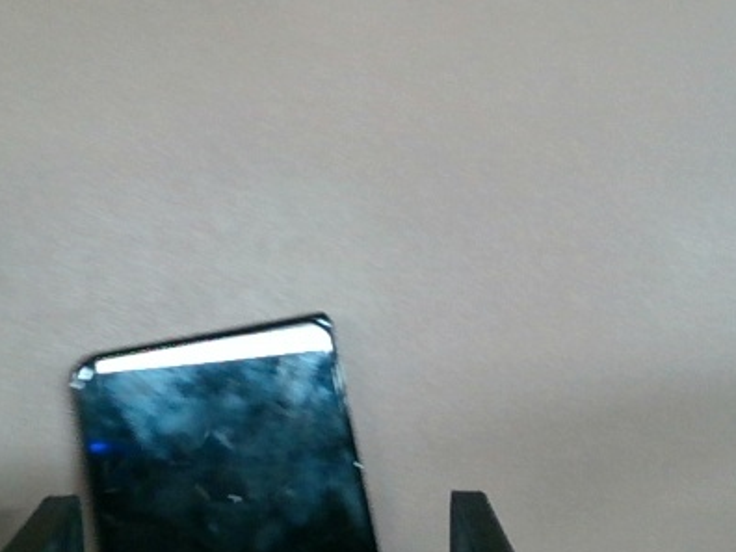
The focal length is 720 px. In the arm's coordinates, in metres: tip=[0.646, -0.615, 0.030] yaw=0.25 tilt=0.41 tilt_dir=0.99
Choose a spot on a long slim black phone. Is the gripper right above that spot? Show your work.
Long slim black phone: pixel (227, 497)
Spot straight below the gripper: (239, 495)
Error right in the picture ≈ -0.004 m
Error up in the picture ≈ 0.000 m
Picture right, in the arm's axes = (cos(yaw), sin(yaw)) = (cos(0.25), sin(0.25)) = (0.969, 0.247)
Picture up, in the arm's axes = (-sin(yaw), cos(yaw)) = (-0.247, 0.969)
Move = error right × picture right + error up × picture up = -0.004 × (0.969, 0.247) + 0.000 × (-0.247, 0.969) = (-0.004, -0.001) m
Goal = tip + move = (0.646, -0.615) + (-0.004, -0.001) = (0.642, -0.616) m
Length of the move = √((-0.004)² + (-0.001)²) = 0.004 m
Lined up (within 0.02 m)? 0.004 < 0.02, so yes
